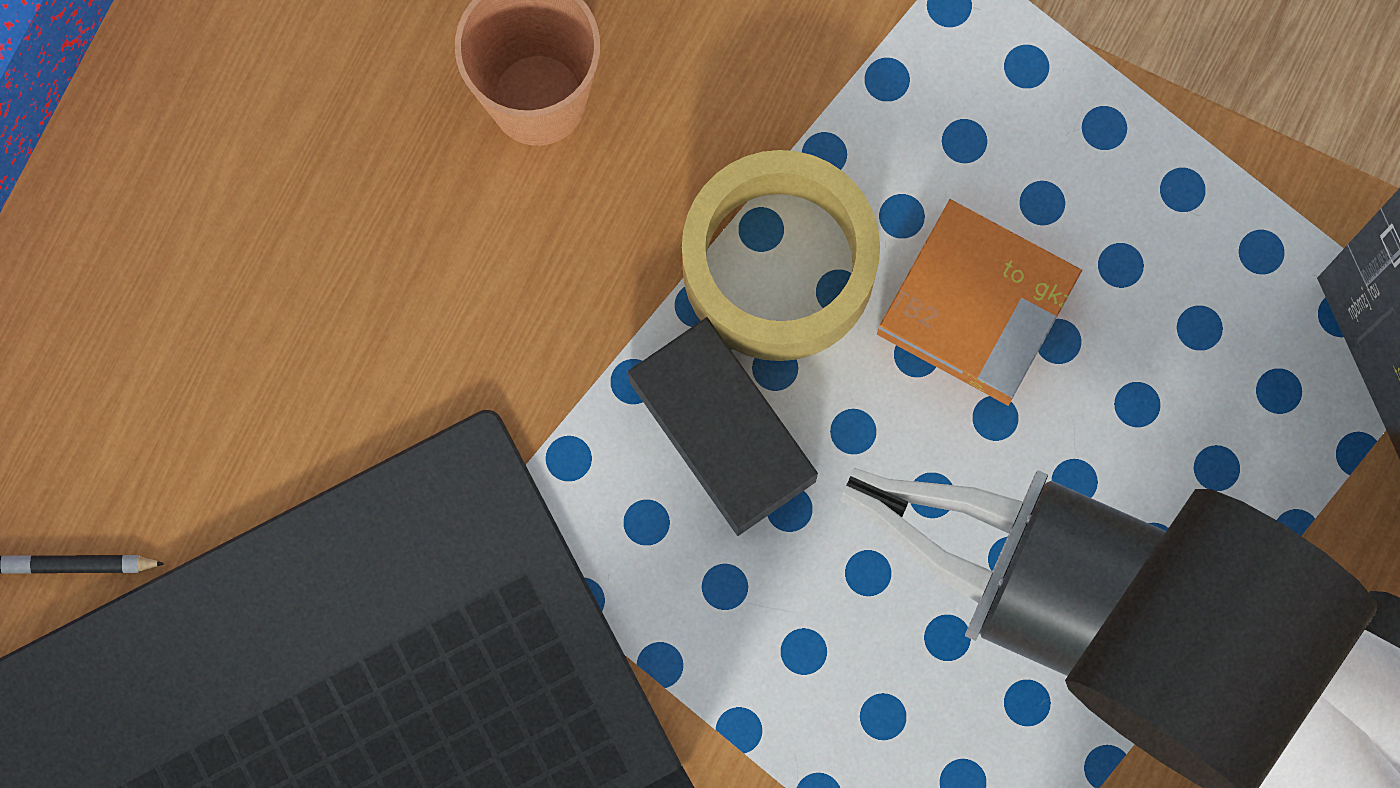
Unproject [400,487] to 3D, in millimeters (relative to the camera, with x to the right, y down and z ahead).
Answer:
(-152, 47, 1681)

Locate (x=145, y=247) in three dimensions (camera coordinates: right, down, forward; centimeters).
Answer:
(-28.7, -7.6, 171.4)

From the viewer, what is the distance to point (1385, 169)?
2.38 metres

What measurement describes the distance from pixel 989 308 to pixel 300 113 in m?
0.37

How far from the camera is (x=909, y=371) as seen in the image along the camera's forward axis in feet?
5.59

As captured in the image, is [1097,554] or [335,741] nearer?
[1097,554]

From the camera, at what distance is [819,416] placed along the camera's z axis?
5.574 ft

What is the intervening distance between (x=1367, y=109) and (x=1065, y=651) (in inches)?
37.86

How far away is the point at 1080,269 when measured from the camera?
1685mm

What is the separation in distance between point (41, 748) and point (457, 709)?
209 mm

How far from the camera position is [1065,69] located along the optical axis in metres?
1.73

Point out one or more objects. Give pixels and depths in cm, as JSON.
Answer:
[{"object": "cup", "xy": [529, 64], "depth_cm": 172.6}, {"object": "pen", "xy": [76, 564], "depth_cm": 167.8}]

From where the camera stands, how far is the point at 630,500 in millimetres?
1692

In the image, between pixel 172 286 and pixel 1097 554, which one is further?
pixel 172 286

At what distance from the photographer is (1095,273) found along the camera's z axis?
5.613 ft

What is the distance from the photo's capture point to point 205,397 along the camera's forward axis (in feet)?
5.58

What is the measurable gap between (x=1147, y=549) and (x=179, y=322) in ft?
1.70

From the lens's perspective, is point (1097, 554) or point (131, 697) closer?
point (1097, 554)
